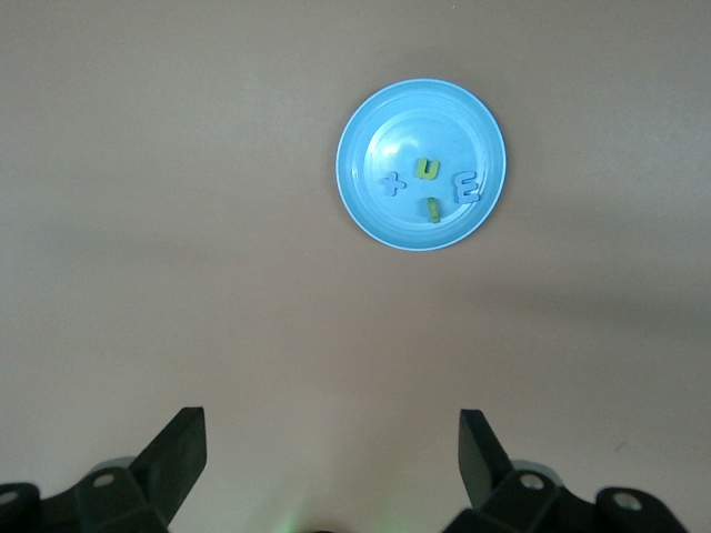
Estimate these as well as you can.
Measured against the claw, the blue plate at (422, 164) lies right.
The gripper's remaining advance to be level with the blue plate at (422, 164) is 37.3 cm.
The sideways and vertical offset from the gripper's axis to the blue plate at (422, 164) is 8.7 cm to the right and 15.9 cm up.
